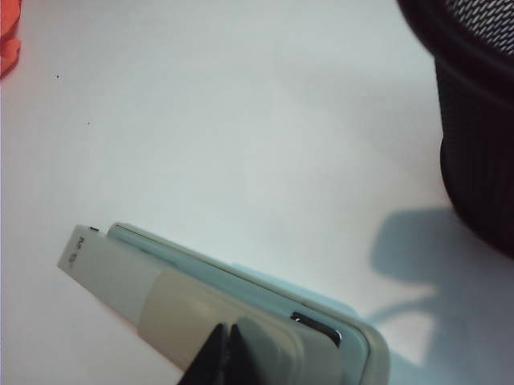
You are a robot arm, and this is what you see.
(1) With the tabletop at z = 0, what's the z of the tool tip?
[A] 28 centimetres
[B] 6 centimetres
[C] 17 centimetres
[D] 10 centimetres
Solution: B
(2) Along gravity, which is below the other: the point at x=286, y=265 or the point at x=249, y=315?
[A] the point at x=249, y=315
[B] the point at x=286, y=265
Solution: B
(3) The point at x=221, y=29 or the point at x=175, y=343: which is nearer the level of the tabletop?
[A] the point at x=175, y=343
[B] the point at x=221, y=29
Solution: B
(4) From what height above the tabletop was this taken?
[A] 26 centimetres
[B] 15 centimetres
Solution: B
